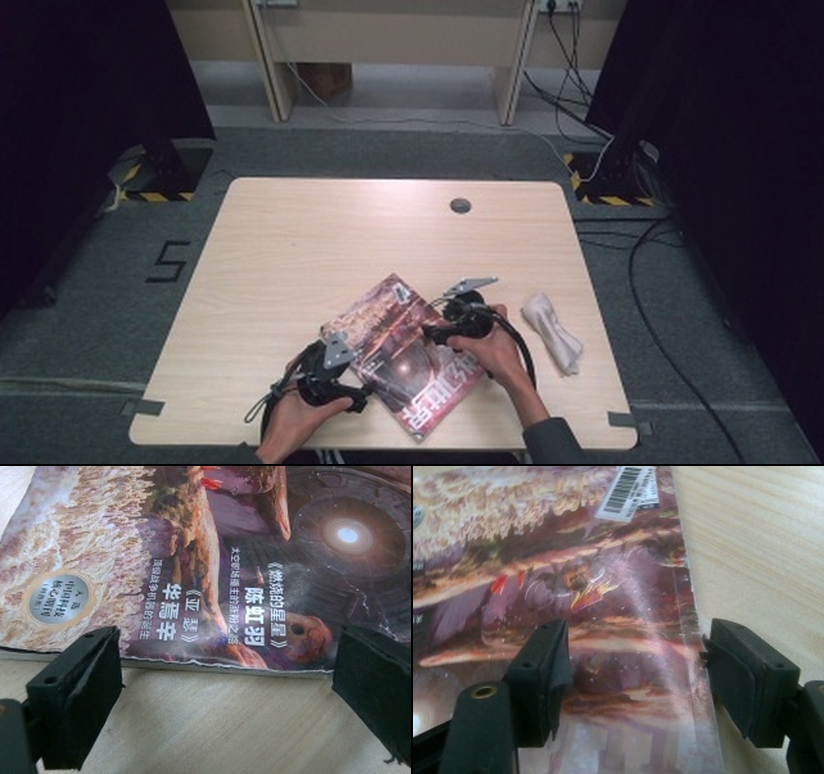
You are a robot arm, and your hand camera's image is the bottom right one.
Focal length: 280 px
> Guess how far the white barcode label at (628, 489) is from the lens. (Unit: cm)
around 13.9 cm
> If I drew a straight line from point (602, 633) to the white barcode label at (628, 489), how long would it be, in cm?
around 8.2 cm
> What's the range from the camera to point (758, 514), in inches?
around 5.2 in
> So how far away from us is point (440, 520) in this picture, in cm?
around 16.3 cm
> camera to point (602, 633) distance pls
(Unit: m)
around 0.096 m
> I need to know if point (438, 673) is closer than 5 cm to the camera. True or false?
false
